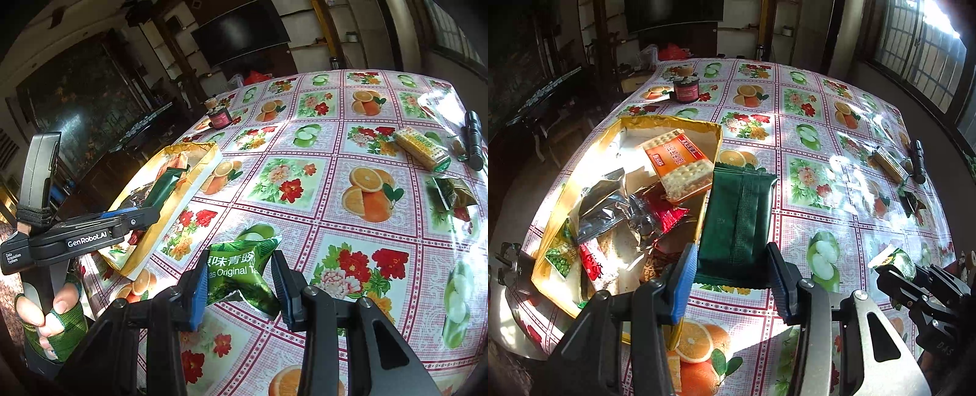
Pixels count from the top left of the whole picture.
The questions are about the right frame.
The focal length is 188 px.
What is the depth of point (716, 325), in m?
0.15
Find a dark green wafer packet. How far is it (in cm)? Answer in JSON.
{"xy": [737, 223], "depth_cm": 12.4}
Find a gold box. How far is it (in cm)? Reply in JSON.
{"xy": [708, 128], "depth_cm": 27.1}
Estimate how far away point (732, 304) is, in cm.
16.3
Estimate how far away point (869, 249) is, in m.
0.20
